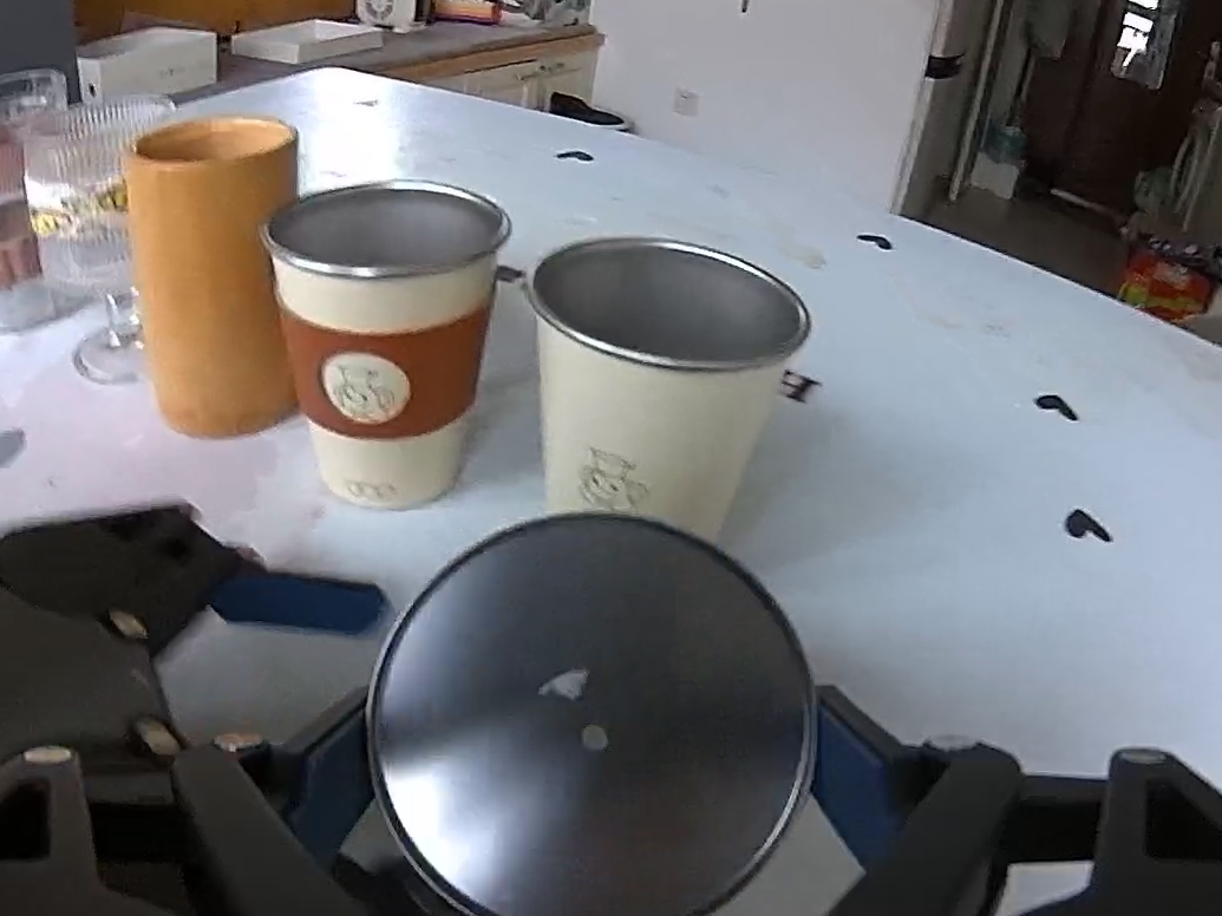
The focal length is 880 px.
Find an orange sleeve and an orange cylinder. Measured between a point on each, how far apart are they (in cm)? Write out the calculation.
Orange sleeve: pixel (385, 351), depth ~ 27.4 cm
Orange cylinder: pixel (215, 281), depth ~ 30.6 cm
Gap in the image plane ~ 8.5 cm
Depth gap = 30.6 - 27.4 = 3.2 cm
Total distance = sqrt(gap in the image plane**2 + depth gap**2) = sqrt(8.5**2 + 3.2**2) = 9.1 cm
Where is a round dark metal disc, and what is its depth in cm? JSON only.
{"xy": [589, 734], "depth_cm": 11.8}
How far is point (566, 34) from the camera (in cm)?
253.9
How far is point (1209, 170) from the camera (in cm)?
274.0
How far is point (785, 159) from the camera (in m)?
2.643
